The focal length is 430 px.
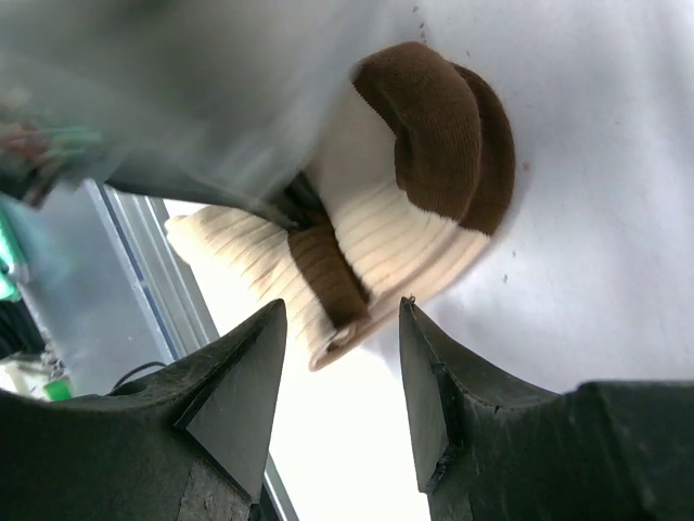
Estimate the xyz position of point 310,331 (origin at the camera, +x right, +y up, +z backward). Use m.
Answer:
(-0.018, -0.029, -0.166)

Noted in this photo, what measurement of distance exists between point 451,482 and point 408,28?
0.441 feet

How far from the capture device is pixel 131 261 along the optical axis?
341 mm

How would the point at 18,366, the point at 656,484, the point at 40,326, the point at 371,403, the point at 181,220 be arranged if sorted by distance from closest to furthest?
the point at 656,484
the point at 181,220
the point at 371,403
the point at 40,326
the point at 18,366

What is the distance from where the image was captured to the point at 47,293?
1.868 feet

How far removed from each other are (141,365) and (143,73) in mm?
416

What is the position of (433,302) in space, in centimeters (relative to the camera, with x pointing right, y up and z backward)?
(3.1, -1.8, -17.4)

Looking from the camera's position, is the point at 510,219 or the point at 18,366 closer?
the point at 510,219

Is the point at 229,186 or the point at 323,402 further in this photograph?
the point at 323,402

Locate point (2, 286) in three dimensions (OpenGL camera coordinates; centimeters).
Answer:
(-45.9, -3.6, -54.7)

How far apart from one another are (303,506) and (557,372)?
0.795ft

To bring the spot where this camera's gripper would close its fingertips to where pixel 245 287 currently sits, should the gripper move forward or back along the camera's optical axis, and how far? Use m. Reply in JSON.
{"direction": "forward", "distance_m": 0.032}

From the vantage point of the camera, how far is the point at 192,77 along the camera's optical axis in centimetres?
8.0

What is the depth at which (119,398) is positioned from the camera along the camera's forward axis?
0.068 meters

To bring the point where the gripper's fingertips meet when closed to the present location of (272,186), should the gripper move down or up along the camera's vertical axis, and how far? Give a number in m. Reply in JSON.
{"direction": "up", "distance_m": 0.043}

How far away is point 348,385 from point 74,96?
19.1 cm

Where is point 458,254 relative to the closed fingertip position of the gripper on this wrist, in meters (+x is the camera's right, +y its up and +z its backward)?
(0.043, 0.020, -0.008)

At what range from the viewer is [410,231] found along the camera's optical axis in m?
0.161

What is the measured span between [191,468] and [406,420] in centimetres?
15.6

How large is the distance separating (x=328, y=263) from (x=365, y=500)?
169 mm

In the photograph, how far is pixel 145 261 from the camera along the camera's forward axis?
333mm

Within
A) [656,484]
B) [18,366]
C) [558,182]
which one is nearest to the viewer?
[656,484]

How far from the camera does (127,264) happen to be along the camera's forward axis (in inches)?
13.70

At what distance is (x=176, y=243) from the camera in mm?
192

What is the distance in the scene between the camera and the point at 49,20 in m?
0.060

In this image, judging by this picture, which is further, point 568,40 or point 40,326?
point 40,326

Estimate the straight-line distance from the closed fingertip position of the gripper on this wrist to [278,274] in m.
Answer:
0.040
